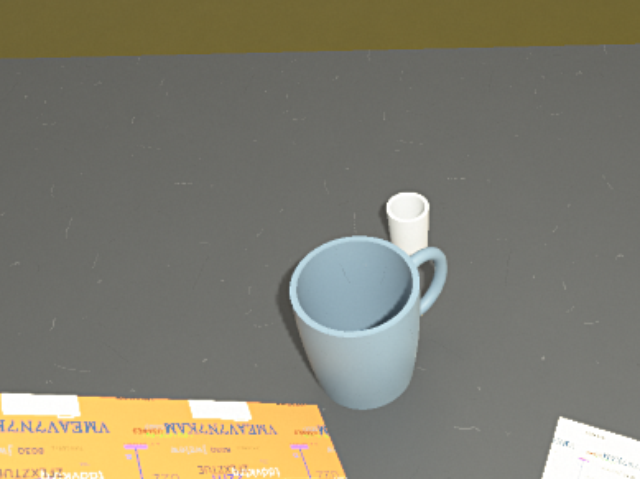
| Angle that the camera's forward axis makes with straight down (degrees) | 43 degrees |
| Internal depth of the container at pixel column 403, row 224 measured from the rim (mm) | 39mm |
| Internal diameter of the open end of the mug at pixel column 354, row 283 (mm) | 81mm |
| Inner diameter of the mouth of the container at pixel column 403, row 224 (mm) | 30mm |
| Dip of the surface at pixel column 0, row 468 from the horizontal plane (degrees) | 37 degrees |
